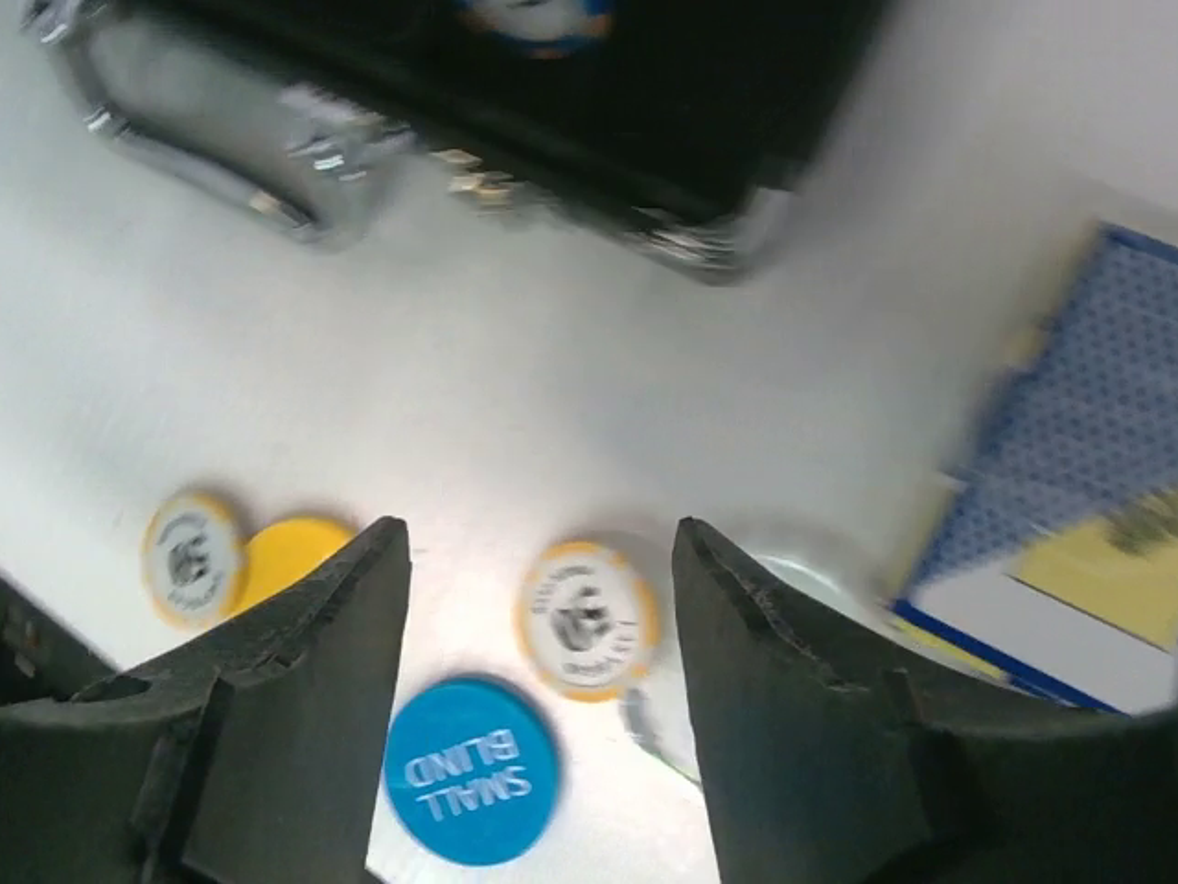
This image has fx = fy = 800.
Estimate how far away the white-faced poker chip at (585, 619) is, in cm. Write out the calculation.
Actual size ≈ 3.8 cm
Opposite edges: (540, 561), (633, 680)
Size in pixels = √((633 - 540)² + (680 - 561)²) = 151 px
Distance from the camera = focal length × actual size / size in pixels = 800 × 3.8 / 151 = 20.1 cm
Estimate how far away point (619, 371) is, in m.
0.204
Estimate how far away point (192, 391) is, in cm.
23.8
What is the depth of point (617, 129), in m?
0.186
